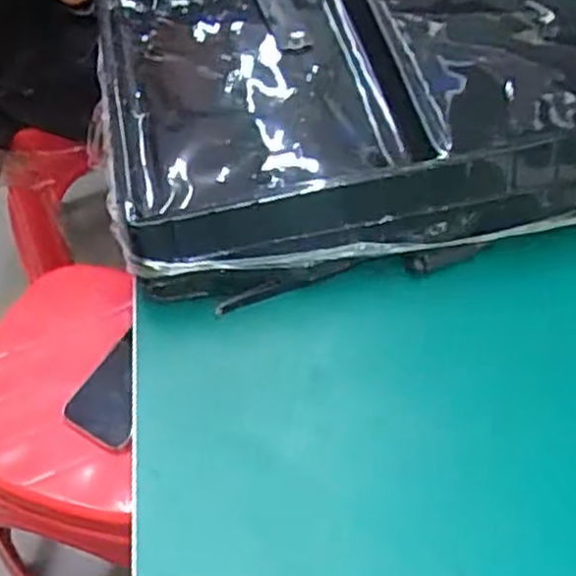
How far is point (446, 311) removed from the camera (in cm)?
47.0

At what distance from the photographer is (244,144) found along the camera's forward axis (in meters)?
0.50

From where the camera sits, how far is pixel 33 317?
2.704 feet

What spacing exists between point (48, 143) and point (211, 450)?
2.237ft

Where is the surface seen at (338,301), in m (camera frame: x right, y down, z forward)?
(0.030, 0.008, 0.478)

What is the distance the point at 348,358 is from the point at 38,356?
0.46m

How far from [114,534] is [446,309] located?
416 mm

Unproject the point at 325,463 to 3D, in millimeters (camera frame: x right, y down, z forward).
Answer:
(21, 97, 432)

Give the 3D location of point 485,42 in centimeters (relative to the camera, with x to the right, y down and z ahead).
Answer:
(13.6, -17.0, 55.7)

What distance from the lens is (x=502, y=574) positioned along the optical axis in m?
0.40

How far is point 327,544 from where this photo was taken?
1.356ft

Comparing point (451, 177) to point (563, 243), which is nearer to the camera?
point (451, 177)

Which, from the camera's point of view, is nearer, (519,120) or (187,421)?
(187,421)

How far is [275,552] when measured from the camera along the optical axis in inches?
16.25

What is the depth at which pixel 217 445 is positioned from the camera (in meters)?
0.44

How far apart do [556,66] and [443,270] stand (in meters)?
0.17

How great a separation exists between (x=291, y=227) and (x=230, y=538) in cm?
17.5

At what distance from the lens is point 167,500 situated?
425 millimetres

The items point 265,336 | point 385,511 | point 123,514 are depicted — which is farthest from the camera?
point 123,514

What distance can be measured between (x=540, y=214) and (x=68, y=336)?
0.51 m

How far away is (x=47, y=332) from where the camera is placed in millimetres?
812

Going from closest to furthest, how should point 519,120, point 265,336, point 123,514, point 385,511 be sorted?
point 385,511 → point 265,336 → point 519,120 → point 123,514

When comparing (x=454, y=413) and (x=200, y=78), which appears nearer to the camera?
(x=454, y=413)
